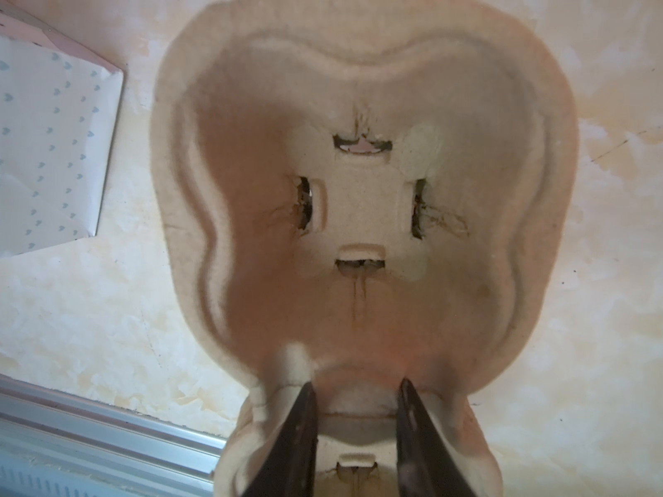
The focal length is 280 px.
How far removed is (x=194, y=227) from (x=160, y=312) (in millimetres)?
186

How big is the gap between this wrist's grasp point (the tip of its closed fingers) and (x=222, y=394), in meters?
0.17

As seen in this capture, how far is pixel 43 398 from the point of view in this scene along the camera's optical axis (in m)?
0.28

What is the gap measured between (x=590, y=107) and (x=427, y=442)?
0.539ft

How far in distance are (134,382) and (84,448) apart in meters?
0.10

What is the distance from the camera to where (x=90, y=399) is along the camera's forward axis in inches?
10.34

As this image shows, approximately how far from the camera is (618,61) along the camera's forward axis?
12.0 cm

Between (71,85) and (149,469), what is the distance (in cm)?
29.0

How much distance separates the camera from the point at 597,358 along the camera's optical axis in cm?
15.5

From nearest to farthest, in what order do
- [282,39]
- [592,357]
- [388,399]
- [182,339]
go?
[282,39], [388,399], [592,357], [182,339]

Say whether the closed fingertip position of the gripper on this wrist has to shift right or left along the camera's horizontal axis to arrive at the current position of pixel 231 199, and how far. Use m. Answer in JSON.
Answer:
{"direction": "left", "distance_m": 0.034}

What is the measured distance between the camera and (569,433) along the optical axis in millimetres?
171

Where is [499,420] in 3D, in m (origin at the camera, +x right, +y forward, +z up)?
(0.112, 0.180, -0.107)

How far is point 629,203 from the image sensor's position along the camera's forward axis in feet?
0.44

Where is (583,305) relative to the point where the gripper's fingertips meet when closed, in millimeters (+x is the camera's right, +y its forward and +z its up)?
(138, 54, 17)

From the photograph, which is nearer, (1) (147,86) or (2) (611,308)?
(2) (611,308)

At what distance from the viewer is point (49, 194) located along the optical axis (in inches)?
6.84

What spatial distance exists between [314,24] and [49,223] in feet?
0.69

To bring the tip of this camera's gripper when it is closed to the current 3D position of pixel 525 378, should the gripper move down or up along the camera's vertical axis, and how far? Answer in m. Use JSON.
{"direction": "down", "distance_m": 0.029}

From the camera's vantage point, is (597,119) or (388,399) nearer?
(388,399)

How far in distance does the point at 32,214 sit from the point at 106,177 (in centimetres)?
4.4

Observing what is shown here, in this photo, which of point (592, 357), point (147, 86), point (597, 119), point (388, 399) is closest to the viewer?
point (388, 399)

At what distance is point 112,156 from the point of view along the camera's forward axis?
7.73 inches

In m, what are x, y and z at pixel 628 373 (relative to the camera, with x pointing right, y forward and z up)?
(0.177, 0.154, -0.069)

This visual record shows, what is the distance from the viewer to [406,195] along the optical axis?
0.12 meters

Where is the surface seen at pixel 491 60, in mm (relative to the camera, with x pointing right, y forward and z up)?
(38, 62, 42)

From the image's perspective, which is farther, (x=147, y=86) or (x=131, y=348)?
(x=131, y=348)
